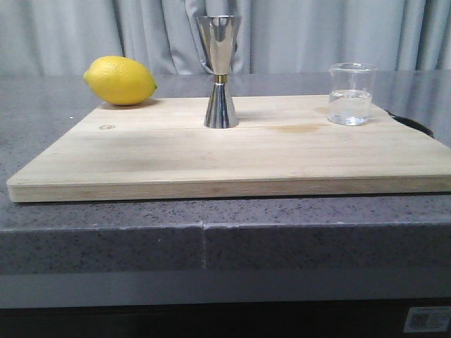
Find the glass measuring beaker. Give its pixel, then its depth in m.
(348, 105), 0.373 m
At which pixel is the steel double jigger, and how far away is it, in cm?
(220, 31), 34.8 cm
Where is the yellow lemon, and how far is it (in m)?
(118, 80), 0.437 m
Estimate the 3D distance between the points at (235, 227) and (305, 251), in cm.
5.5
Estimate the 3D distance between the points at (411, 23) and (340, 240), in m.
0.74
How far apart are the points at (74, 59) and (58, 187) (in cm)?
66.6
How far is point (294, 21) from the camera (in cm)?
81.1
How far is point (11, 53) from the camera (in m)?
0.80
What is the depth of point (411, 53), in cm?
80.8
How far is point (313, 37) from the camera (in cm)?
78.6
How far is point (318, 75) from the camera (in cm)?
81.9
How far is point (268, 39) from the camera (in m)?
0.83
